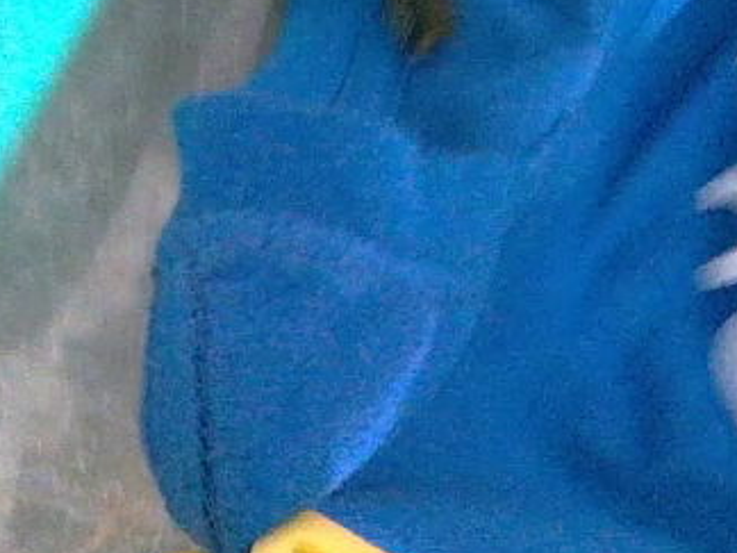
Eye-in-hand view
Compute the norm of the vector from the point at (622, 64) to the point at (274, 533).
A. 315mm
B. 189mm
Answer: B
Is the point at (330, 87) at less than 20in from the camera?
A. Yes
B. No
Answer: A
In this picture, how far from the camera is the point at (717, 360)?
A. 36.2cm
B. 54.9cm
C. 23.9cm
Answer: C
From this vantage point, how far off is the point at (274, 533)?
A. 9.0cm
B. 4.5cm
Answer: A
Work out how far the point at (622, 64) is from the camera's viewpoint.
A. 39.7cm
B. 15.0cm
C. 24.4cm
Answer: C
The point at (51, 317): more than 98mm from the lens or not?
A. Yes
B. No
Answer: A
